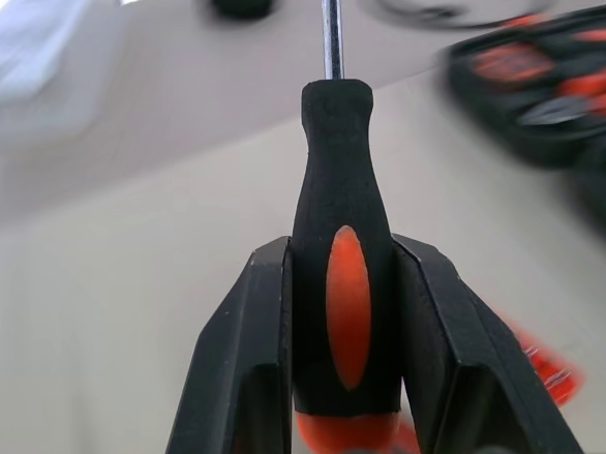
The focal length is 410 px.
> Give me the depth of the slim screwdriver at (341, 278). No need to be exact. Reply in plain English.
Relative to the camera, the slim screwdriver at (341, 278) sits at a depth of 8 cm.
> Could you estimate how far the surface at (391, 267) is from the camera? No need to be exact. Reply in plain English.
The camera sees the surface at (391, 267) at a depth of 8 cm.
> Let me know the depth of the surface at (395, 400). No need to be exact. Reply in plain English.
The surface at (395, 400) has a depth from the camera of 8 cm.
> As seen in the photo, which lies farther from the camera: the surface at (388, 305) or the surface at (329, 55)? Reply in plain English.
Between the surface at (388, 305) and the surface at (329, 55), the more distant from the lens is the surface at (329, 55).
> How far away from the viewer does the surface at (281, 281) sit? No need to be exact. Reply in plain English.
The estimated depth of the surface at (281, 281) from the camera is 7 cm.
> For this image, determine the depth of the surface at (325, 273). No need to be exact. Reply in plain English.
Measured from the camera, the surface at (325, 273) is 8 cm away.
